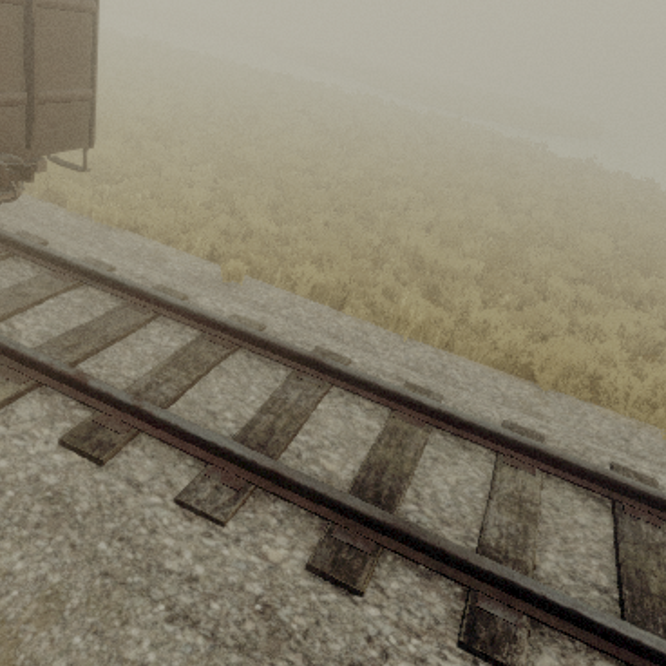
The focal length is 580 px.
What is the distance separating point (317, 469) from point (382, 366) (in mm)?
1825

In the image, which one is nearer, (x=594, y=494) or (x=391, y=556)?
(x=391, y=556)

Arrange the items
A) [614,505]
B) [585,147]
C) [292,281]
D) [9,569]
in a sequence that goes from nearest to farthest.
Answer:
[9,569]
[614,505]
[292,281]
[585,147]

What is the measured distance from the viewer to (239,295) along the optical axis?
713 cm

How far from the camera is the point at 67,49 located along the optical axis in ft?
19.7

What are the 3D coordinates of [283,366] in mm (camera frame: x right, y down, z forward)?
(-492, 311, 5697)

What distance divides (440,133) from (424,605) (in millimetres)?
21520

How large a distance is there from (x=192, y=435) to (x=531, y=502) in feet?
8.81

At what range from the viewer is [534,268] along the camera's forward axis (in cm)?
1076

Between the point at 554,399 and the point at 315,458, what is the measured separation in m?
3.25

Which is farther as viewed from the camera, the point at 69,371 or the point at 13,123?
the point at 13,123

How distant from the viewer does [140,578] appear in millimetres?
3595

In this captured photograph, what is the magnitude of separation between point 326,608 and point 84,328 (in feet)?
11.2

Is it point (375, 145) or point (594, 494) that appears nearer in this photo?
point (594, 494)

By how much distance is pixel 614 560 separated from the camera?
442 centimetres

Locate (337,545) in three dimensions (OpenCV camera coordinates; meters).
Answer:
(0.03, 1.38, 3.91)

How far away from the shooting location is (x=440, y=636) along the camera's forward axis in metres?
3.58

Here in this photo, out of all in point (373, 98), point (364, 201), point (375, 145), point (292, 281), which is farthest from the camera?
point (373, 98)

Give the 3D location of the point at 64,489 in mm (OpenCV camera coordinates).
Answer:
(-1800, 1034, 3918)

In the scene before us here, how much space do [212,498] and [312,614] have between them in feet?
3.29

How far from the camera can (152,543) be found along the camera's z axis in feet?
12.2

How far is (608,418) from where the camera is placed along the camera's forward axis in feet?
21.2

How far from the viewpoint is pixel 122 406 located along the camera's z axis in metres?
4.50
